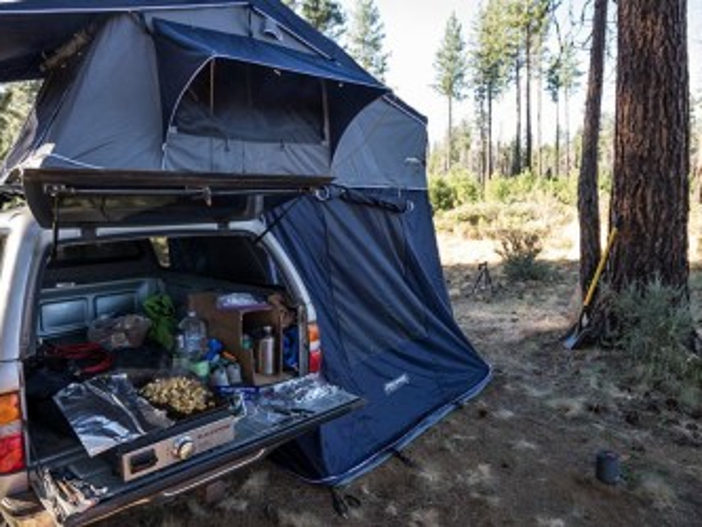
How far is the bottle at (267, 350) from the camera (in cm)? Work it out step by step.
Edges: (266, 325), (265, 375)
Actual size ≈ 28.3 cm
Apparent size = √((266 - 265)² + (375 - 325)²) = 50 px
Focal length ≈ 540 px
Depth = focal length · actual size / apparent size = 540 · 28.3 / 50 = 305.6 cm
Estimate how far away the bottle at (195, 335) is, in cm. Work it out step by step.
Edges: (190, 309), (197, 359)
Actual size ≈ 29.7 cm
Apparent size = √((197 - 190)² + (359 - 309)²) = 50 px
Depth = focal length · actual size / apparent size = 540 · 29.7 / 50 = 320.8 cm
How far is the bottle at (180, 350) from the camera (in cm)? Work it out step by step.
Edges: (179, 332), (179, 373)
Actual size ≈ 23.8 cm
Apparent size = 373 - 332 = 41 px
Depth = focal length · actual size / apparent size = 540 · 23.8 / 41 = 313.5 cm
